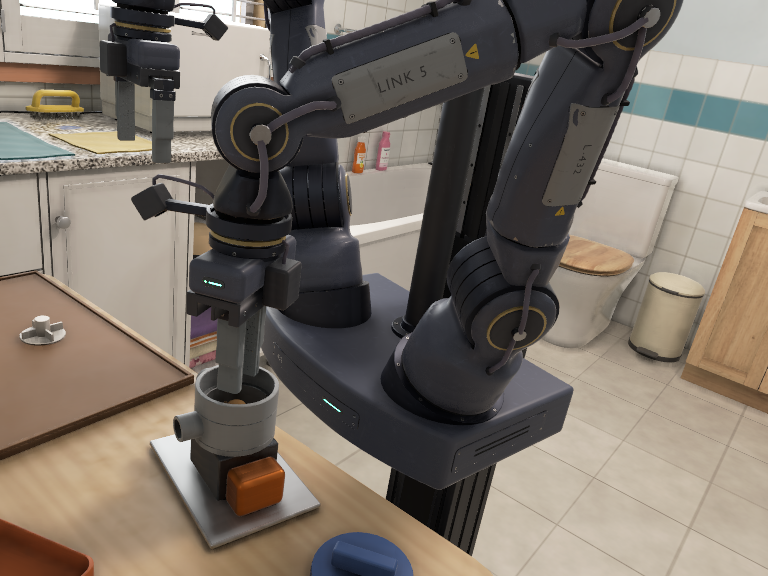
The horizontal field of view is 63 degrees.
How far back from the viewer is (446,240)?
91.2cm

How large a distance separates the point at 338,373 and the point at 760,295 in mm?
2317

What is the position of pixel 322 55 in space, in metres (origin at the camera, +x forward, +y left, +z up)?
(0.468, 0.046, 0.175)

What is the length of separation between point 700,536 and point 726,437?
27.02 inches

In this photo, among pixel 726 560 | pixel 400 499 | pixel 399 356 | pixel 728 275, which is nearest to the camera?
pixel 399 356

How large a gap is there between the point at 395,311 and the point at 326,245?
6.84 inches

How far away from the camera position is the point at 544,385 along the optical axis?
89.2 cm

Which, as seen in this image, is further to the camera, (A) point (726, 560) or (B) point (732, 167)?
(B) point (732, 167)

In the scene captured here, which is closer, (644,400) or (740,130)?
(644,400)

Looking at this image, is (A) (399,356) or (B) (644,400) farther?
(B) (644,400)

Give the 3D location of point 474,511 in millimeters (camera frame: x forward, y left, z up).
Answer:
(1183, -172, -424)

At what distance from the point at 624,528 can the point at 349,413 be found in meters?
1.395

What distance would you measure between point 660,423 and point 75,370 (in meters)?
2.277

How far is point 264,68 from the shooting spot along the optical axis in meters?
2.049

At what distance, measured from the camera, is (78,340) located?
31.33 inches

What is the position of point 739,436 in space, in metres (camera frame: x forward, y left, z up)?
(2.436, -1.391, -0.581)

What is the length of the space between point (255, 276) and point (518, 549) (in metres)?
1.488

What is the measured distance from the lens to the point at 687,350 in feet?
10.282

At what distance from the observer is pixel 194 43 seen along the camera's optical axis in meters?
1.818

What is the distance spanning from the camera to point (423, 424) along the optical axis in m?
0.758

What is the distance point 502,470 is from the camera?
201.8 cm

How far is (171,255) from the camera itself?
1.826 metres

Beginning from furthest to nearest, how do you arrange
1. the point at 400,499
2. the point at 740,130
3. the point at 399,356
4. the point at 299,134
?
the point at 740,130 > the point at 400,499 > the point at 399,356 > the point at 299,134
